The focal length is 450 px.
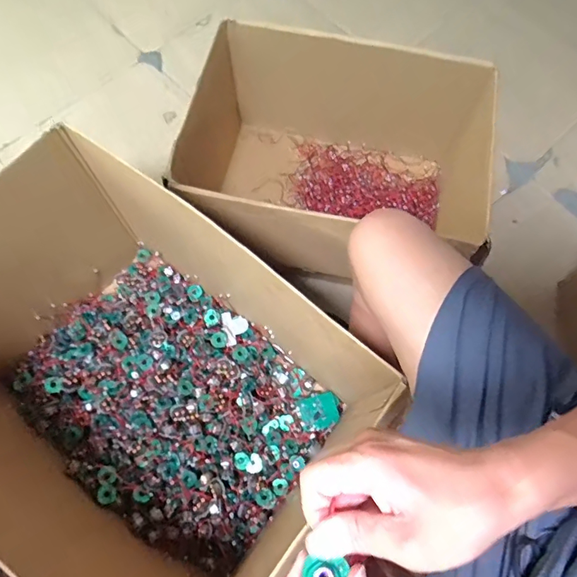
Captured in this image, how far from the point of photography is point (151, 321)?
0.991 m

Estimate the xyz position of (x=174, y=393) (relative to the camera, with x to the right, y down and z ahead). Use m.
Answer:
(-0.230, 0.212, 0.901)

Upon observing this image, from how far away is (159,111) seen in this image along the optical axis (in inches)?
48.31

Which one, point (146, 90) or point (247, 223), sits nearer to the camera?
point (247, 223)

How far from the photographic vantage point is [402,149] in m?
1.161

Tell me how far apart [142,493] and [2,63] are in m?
1.277

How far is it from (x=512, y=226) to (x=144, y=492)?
107.0 cm

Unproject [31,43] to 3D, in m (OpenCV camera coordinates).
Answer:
(-0.765, -0.729, 1.329)

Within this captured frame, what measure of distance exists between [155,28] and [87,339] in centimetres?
99.2

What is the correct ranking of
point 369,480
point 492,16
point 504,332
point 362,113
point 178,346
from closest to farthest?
1. point 369,480
2. point 504,332
3. point 178,346
4. point 362,113
5. point 492,16

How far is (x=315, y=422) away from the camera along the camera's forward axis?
3.115 ft

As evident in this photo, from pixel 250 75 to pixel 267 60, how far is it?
6.9 centimetres

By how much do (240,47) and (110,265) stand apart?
57.2 centimetres

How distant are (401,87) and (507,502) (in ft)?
3.161

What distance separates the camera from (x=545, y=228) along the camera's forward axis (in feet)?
3.820

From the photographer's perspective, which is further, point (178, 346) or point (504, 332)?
point (178, 346)

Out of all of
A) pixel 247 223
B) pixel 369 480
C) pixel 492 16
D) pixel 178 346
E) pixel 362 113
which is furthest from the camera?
pixel 492 16

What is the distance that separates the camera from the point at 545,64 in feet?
4.575

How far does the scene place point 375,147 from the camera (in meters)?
1.184

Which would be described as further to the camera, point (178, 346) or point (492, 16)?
point (492, 16)

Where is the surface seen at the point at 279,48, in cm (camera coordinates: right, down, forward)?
(-1.9, -52.8, 98.2)

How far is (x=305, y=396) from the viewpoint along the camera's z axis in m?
0.988

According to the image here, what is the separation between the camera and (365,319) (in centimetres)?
66.9
